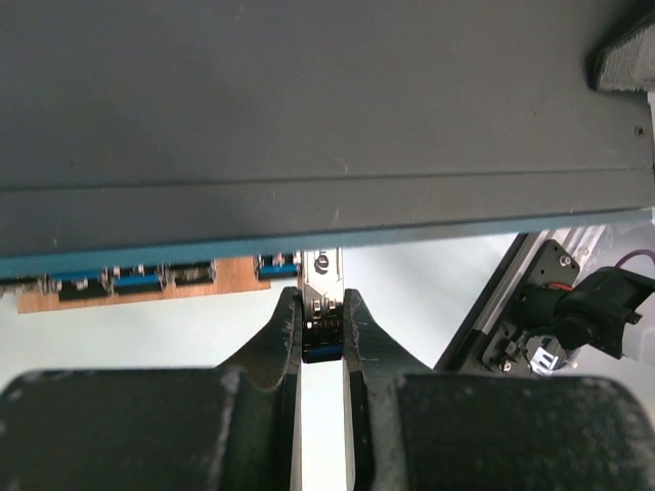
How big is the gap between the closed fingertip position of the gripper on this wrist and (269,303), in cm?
27.8

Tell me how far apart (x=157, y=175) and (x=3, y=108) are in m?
0.036

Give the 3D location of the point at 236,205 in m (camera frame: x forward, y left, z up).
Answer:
(0.109, 0.026, 0.012)

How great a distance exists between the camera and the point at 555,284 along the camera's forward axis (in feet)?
1.712

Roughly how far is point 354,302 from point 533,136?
0.085 meters

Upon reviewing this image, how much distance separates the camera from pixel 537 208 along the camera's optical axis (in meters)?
0.137

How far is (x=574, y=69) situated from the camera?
0.471 feet

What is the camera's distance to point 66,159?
0.097m

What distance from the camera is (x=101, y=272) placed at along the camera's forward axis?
106mm

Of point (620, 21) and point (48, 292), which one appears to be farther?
point (620, 21)

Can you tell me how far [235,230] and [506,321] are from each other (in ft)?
1.547

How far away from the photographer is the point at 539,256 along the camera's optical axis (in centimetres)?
52.1

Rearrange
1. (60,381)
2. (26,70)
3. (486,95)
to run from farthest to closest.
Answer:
(486,95), (26,70), (60,381)

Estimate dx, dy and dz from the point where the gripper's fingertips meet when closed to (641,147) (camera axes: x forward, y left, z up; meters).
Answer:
(0.004, -0.122, 0.057)

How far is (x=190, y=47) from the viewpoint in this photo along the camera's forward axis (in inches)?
4.14

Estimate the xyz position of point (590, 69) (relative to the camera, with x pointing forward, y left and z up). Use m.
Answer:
(0.146, -0.096, 0.066)

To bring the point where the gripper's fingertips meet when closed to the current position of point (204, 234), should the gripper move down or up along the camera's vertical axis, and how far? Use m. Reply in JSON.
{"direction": "up", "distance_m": 0.021}

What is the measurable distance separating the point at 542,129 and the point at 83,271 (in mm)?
152

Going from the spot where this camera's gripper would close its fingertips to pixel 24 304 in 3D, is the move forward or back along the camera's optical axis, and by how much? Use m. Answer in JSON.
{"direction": "forward", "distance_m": 0.193}

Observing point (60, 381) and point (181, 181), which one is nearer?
point (60, 381)

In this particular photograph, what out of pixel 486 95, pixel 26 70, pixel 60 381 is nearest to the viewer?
pixel 60 381

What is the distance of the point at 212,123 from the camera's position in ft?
0.351

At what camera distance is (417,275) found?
0.477 metres

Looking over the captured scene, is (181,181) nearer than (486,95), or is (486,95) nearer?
(181,181)

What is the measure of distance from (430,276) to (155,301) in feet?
1.005

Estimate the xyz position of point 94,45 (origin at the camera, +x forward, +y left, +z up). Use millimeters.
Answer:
(99, 59, 51)

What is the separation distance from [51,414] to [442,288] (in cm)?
48.4
